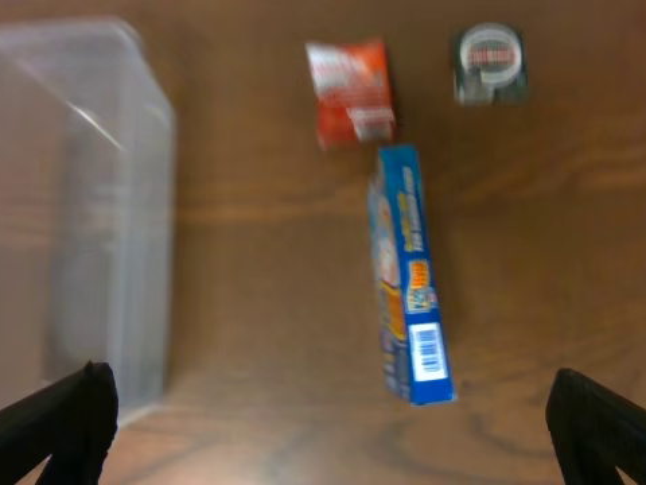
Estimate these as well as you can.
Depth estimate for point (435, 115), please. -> The camera is 41.1 cm from point (435, 115).
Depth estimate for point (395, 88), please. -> The camera is 42.0 cm from point (395, 88).
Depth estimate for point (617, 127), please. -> The camera is 39.4 cm from point (617, 127).
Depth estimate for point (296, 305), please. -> The camera is 38.2 cm from point (296, 305).
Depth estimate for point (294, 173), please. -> The camera is 40.9 cm from point (294, 173).
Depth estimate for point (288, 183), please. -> The camera is 40.7 cm from point (288, 183).
